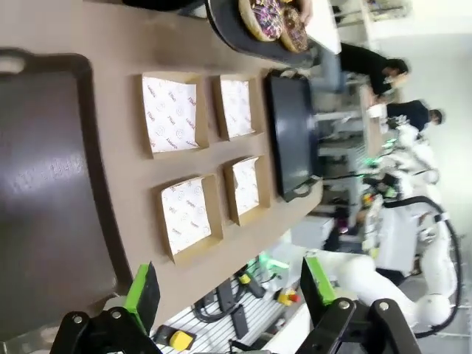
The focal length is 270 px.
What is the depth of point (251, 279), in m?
0.869
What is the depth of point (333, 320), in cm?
8.8
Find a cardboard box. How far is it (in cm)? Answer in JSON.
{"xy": [174, 99], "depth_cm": 46.7}
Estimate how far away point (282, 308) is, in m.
1.142
